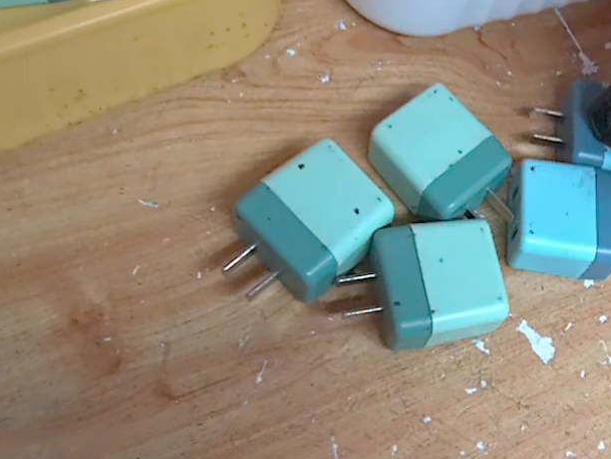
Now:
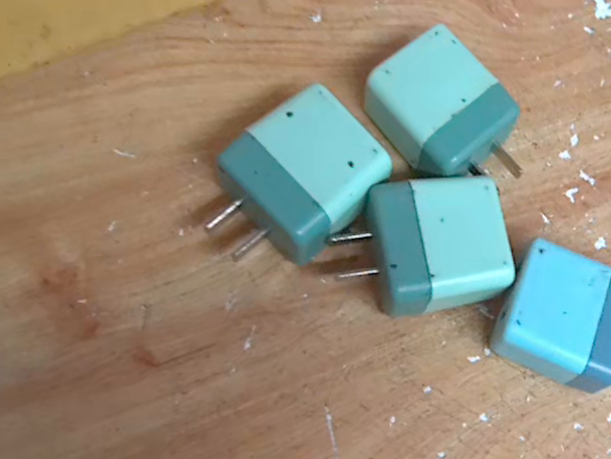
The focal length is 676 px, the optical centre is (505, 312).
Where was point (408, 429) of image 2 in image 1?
[409, 457]
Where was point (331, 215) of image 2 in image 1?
[338, 257]
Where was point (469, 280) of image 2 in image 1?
[466, 315]
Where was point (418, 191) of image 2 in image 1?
[419, 234]
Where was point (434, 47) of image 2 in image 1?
[433, 104]
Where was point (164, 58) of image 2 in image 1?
[185, 117]
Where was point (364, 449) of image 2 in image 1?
out of view
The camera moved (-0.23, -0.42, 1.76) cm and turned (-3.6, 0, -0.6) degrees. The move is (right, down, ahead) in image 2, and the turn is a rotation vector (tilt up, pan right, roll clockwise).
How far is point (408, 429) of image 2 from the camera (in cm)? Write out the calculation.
Same point in image 1: (409, 457)
Lens distortion: small, but non-square pixels can throw off triangulation
Estimated depth ~ 24.2 cm
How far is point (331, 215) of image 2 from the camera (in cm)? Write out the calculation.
Same point in image 1: (338, 257)
Lens distortion: small, but non-square pixels can throw off triangulation
Estimated depth ~ 22.7 cm
